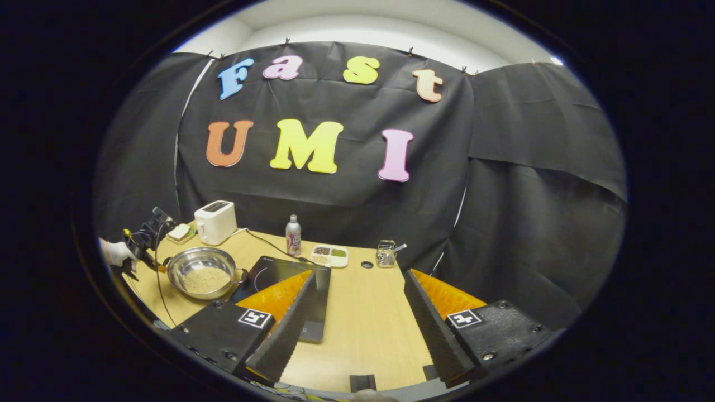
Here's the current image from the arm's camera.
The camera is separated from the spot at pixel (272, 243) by 76.1 cm.
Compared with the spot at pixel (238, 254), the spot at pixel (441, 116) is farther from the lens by 17.3 cm.
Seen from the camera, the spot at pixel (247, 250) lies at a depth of 65.2 cm.
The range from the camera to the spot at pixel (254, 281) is 44.1 cm.
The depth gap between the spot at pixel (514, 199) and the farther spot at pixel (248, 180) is 30.3 cm.
